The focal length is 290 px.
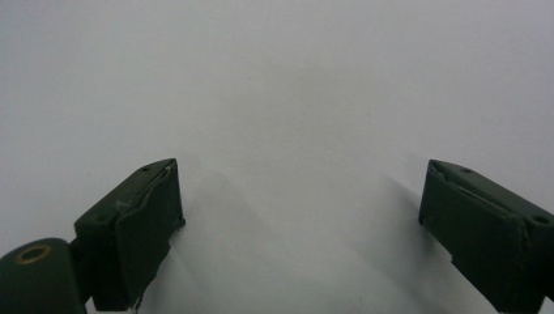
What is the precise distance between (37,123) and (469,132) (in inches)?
7.24

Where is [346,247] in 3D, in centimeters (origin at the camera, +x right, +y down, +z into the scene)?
(2.4, 3.1, 9.6)

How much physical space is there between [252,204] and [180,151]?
3.7 cm

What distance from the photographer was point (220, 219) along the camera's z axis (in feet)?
0.330

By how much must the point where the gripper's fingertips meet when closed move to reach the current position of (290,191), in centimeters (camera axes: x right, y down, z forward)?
(-0.4, 0.6, -0.7)

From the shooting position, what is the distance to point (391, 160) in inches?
4.42

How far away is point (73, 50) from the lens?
0.461 ft

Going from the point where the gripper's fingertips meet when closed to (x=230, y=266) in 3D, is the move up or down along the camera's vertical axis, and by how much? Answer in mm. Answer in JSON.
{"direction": "down", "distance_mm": 29}

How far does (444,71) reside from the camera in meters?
0.137

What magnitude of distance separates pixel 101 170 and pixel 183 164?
0.032m

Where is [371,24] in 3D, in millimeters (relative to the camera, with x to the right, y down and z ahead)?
(51, -72, 153)

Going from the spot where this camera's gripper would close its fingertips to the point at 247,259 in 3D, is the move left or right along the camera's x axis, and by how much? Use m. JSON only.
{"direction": "left", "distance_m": 0.018}

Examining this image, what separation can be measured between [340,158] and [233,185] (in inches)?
1.69

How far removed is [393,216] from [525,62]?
115 millimetres

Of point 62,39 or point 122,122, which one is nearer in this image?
point 122,122

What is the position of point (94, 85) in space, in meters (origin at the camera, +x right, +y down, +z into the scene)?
(-0.083, -0.033, 0.129)

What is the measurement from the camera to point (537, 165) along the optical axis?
113 mm

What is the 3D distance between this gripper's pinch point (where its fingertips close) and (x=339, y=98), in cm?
4.0

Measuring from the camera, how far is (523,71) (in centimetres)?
13.9

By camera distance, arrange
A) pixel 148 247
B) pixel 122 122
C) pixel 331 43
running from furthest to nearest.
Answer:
pixel 331 43 → pixel 122 122 → pixel 148 247

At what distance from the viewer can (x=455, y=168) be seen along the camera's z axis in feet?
0.257

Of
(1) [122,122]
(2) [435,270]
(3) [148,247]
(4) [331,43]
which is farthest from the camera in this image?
(4) [331,43]

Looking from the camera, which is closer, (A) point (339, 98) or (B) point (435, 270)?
(B) point (435, 270)

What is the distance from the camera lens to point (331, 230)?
99mm

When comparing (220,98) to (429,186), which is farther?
(220,98)

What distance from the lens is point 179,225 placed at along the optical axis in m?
0.097

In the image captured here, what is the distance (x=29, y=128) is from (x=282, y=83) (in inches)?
4.33
